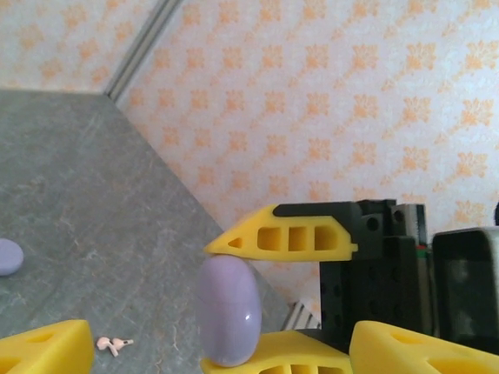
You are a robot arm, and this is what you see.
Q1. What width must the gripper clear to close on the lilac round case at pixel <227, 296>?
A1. Around 2.8 centimetres

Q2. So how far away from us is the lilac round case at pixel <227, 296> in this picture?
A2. Around 13.6 centimetres

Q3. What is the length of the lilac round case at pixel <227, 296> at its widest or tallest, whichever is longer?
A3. Around 4.5 centimetres

